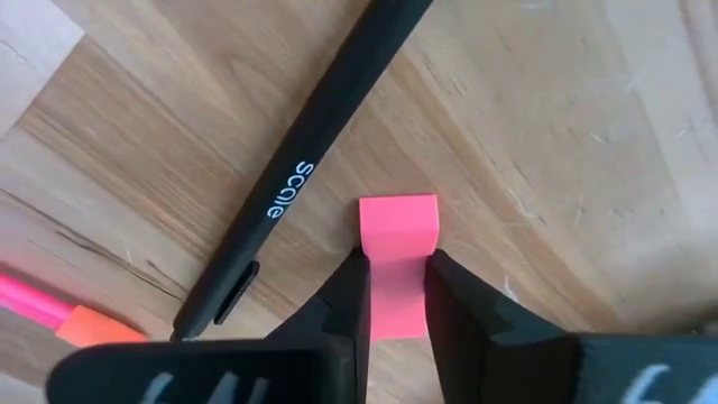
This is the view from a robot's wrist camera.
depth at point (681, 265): 0.121 m
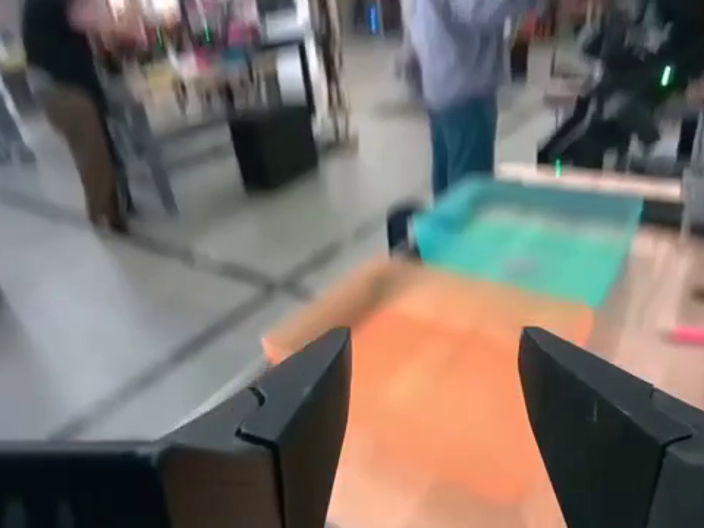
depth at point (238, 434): 0.061 m
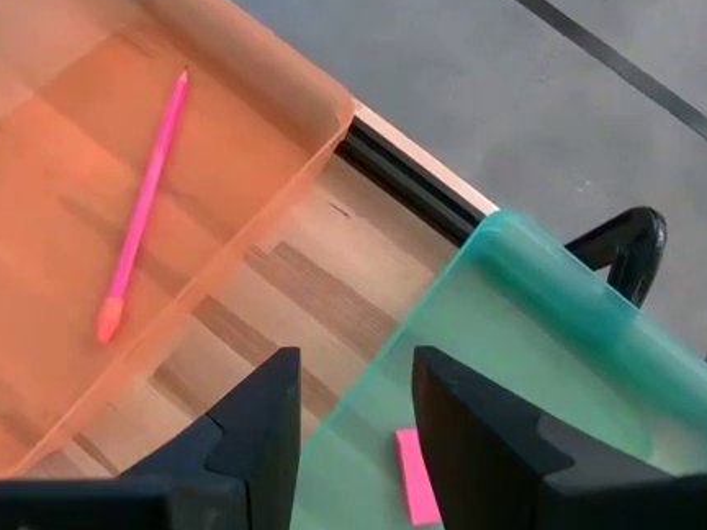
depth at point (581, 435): 0.070 m
